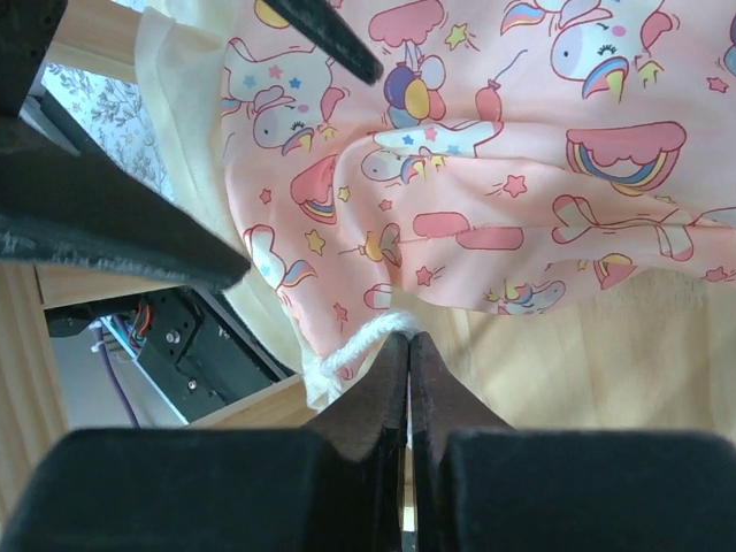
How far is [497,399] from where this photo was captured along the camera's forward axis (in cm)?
27.6

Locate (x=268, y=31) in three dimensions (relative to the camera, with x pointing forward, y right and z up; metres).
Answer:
(0.198, -0.038, 0.095)

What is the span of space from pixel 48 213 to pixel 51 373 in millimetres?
78

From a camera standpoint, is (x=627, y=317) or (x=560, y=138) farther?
(x=627, y=317)

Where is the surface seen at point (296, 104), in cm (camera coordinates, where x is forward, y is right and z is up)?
(19.8, -2.7, 6.7)

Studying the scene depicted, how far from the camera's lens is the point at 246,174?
20.1cm

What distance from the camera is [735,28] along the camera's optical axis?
0.464ft

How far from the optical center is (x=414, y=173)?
20.6 centimetres

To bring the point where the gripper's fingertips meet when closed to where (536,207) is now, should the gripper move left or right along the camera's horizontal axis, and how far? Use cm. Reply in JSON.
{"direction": "right", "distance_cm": 5.2}

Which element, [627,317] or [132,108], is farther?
[132,108]

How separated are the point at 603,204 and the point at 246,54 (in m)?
0.148

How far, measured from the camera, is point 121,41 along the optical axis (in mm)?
211

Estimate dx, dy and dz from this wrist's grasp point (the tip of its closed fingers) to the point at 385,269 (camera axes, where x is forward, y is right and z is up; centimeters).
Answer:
(7.3, -0.5, 2.3)

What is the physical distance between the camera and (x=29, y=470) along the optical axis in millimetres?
158

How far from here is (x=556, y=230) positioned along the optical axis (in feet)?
0.590

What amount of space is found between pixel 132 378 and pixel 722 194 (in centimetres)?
60.6

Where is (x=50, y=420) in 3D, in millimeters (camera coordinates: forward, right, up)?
(165, -100, -46)

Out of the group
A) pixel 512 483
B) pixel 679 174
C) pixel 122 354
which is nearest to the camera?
pixel 512 483

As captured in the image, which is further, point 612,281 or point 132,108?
point 132,108

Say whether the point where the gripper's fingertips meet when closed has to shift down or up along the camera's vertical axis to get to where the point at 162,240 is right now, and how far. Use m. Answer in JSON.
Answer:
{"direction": "up", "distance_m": 0.029}

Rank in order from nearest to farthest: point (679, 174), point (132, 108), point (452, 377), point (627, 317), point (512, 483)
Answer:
point (512, 483) → point (452, 377) → point (679, 174) → point (627, 317) → point (132, 108)

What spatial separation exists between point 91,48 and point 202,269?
0.129 metres

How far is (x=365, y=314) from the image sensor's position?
215 mm

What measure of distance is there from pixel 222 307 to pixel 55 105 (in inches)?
13.41

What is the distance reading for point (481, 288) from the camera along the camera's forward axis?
0.674 ft

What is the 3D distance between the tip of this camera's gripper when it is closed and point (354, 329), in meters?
0.063

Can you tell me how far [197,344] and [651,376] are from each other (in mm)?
435
